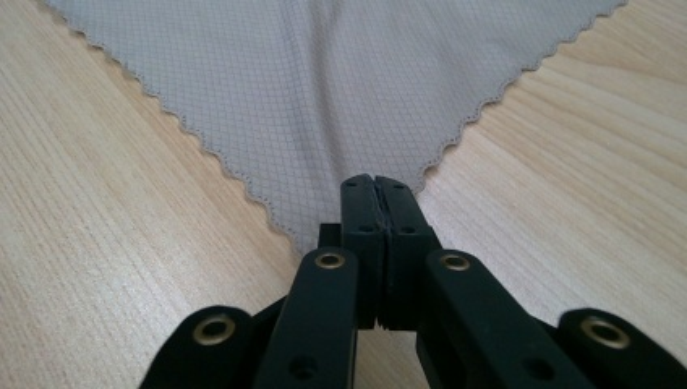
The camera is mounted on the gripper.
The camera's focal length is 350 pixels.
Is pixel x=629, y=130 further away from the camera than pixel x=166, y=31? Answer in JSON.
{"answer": false}
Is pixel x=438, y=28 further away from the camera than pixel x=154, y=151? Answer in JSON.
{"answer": true}
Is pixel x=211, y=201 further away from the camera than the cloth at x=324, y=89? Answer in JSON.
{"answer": false}
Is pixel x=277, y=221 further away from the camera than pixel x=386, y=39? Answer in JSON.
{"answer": false}
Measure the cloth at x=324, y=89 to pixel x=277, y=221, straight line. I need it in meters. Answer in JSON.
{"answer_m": 0.059}
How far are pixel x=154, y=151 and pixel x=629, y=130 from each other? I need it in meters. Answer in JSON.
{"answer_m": 0.181}
